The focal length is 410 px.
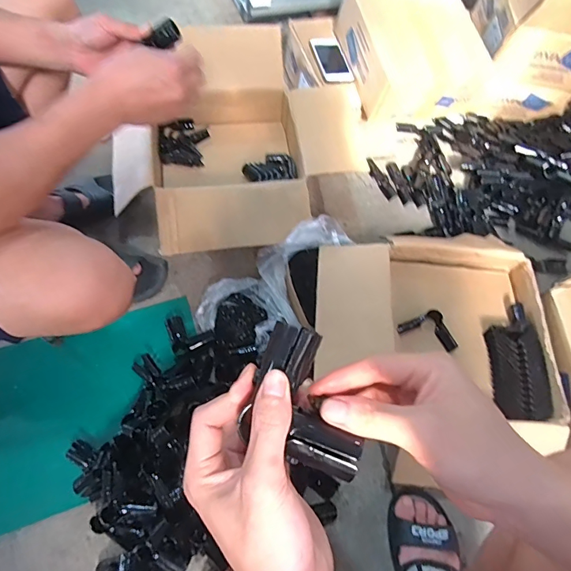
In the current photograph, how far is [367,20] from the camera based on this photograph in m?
0.929

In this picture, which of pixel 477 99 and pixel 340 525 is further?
pixel 477 99

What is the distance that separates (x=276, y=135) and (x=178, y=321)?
52.3 cm

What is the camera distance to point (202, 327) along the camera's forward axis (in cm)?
81.4

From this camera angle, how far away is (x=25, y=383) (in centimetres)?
75.7

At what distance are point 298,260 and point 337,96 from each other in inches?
15.26

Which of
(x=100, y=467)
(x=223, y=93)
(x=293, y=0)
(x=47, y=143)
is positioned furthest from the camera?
(x=293, y=0)

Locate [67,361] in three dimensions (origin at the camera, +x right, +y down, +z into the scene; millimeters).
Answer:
(-413, 145, 786)

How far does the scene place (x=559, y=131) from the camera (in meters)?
1.106

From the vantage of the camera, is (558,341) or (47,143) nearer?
(47,143)

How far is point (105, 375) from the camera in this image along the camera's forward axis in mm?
785

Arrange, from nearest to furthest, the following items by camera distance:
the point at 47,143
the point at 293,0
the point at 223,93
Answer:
1. the point at 47,143
2. the point at 223,93
3. the point at 293,0

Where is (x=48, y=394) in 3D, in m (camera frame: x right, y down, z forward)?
(-0.435, 0.200, 0.760)

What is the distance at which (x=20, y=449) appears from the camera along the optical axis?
0.710m

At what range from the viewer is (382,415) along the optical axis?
0.252 metres

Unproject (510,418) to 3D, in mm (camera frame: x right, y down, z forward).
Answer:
(375, 222, 692)

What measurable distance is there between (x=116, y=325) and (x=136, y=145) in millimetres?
387

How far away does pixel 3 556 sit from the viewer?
25.17 inches

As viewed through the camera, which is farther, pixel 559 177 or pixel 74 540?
pixel 559 177

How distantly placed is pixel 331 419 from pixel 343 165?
2.249 feet

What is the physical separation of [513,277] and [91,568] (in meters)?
0.908

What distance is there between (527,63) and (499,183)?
300 millimetres

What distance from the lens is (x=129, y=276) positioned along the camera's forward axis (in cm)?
49.8
